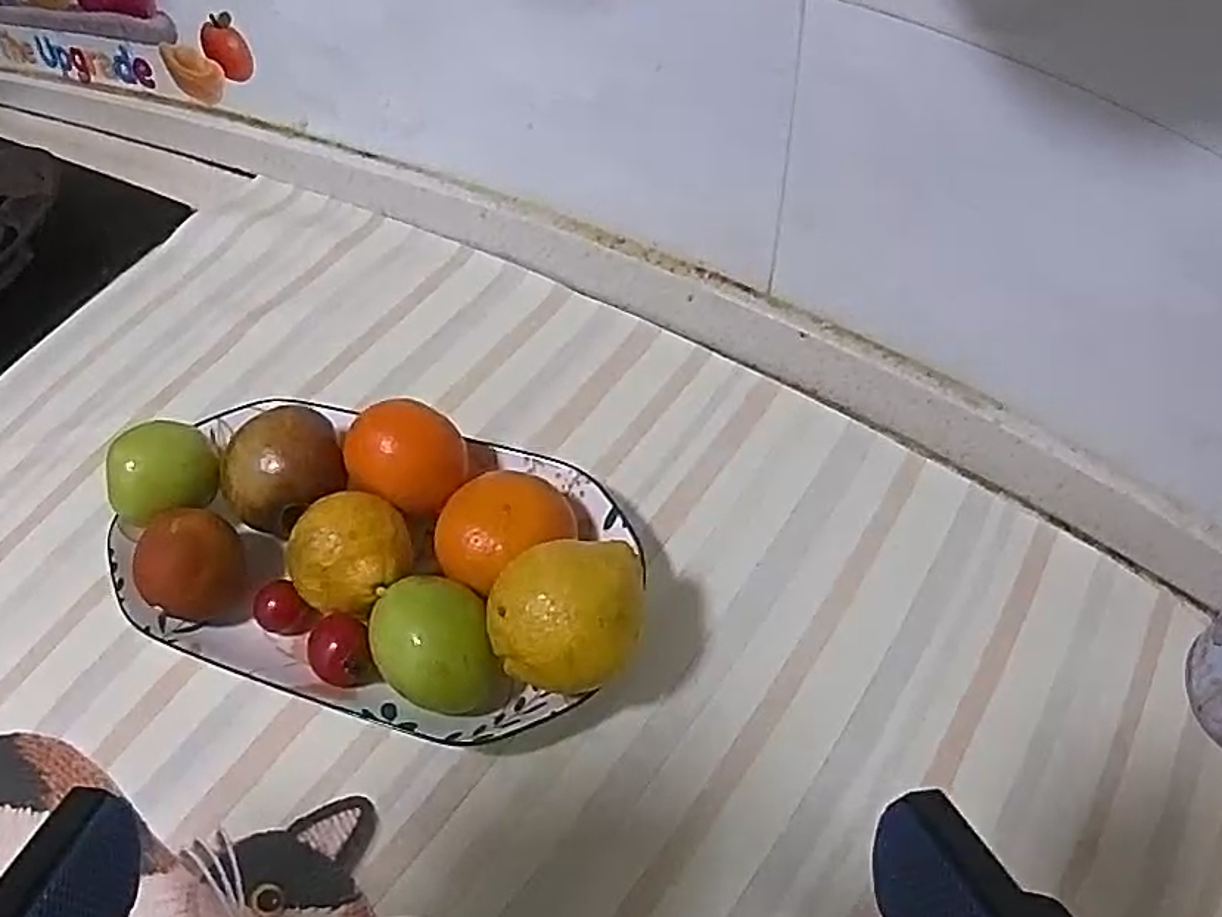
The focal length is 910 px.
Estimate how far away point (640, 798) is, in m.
0.383
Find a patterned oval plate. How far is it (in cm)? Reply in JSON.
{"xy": [233, 644], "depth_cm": 42.4}
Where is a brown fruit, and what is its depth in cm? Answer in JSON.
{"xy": [184, 558], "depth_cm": 40.6}
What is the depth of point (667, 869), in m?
0.365
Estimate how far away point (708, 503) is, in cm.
46.9
